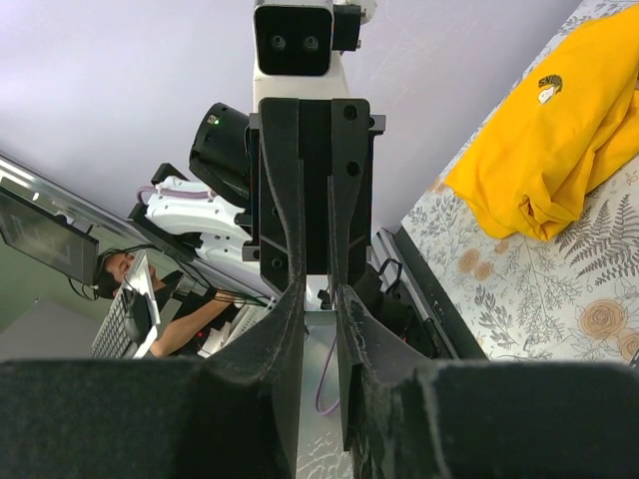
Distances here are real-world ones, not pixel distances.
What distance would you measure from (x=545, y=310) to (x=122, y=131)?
76.7 cm

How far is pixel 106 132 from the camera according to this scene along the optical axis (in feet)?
2.458

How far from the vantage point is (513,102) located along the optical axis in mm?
545

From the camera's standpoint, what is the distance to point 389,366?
0.237 feet

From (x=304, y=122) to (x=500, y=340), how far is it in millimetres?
359

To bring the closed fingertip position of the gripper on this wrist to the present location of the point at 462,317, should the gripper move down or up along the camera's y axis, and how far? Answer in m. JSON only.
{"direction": "down", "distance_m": 0.079}

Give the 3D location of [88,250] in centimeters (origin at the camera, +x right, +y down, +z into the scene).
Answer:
(-45.7, 1.4, 75.5)

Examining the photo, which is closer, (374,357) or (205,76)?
(374,357)

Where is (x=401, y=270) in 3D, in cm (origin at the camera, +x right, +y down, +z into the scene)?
(14.1, 4.8, 70.1)

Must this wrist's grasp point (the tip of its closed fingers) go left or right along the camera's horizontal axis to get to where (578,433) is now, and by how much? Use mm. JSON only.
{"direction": "right", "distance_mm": 20}

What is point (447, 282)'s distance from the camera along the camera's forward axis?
0.576 m

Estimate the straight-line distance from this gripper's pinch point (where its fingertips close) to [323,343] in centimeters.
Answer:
70.2

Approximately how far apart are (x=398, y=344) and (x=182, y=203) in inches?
16.47

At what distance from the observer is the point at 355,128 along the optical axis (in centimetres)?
20.5

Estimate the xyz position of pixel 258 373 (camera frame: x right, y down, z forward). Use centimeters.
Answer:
(-1.1, 2.2, 6.7)

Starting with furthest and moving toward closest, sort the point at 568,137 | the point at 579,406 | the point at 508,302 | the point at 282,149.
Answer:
the point at 508,302 → the point at 568,137 → the point at 282,149 → the point at 579,406

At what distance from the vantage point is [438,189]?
747 millimetres

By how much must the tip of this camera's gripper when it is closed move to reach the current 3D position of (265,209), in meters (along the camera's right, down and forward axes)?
(-0.032, -0.038, 0.069)

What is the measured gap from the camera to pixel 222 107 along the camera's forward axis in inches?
11.62

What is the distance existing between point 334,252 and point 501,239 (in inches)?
16.86

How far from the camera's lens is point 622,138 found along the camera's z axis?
41.1 centimetres

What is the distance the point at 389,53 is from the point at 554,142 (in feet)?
1.335

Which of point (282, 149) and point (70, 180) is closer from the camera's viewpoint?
point (282, 149)

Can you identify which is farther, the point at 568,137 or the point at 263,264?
the point at 568,137

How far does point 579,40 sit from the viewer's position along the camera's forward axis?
1.580 feet

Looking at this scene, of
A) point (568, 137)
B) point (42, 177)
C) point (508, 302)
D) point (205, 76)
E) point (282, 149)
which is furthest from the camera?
point (42, 177)

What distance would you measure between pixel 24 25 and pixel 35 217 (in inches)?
13.02
